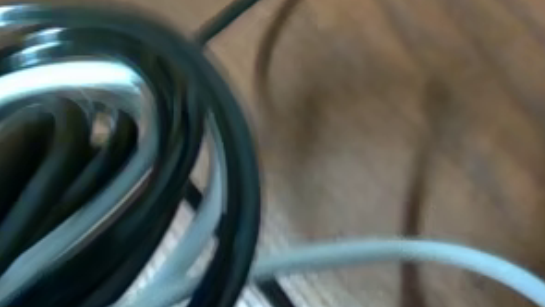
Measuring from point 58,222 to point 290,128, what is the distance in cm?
8.3

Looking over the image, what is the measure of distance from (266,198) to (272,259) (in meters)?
0.018

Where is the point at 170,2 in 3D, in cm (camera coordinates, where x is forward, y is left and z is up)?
(20.6, 3.5, 5.1)

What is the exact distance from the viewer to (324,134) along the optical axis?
0.176 m

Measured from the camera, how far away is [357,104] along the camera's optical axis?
175mm

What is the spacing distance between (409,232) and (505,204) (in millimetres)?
25

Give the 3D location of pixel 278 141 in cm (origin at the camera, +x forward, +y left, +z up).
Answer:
(18.1, -0.1, 0.3)

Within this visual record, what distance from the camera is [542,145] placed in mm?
155

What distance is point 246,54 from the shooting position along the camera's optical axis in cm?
19.1

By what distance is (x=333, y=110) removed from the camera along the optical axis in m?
0.177

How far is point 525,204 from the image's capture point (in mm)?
153

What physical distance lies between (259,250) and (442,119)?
0.063 meters

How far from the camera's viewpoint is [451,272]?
156 mm

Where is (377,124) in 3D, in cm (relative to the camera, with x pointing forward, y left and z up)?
(17.1, -3.0, 0.8)

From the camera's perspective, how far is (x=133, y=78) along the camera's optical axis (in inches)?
5.69

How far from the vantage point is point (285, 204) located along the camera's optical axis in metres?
0.175

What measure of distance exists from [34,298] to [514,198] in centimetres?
11.6
